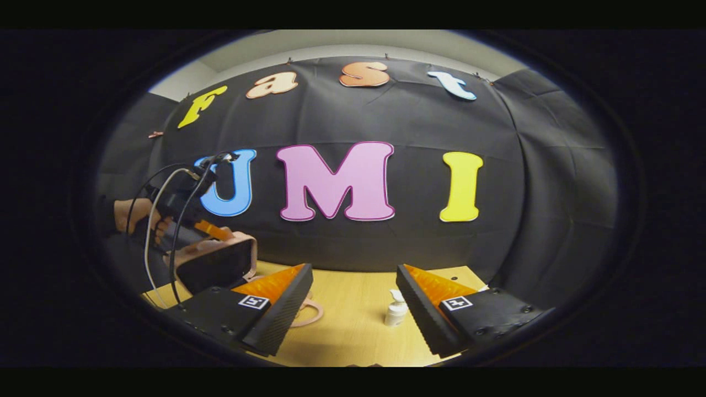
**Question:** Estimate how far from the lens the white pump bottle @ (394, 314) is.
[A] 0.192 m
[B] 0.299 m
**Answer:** [B]

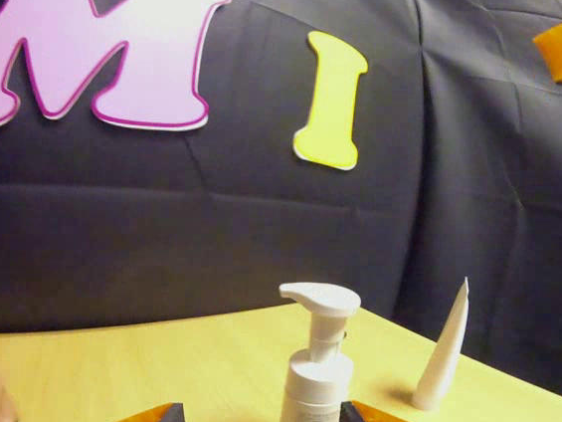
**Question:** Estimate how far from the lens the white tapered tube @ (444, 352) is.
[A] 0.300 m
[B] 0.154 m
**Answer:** [A]

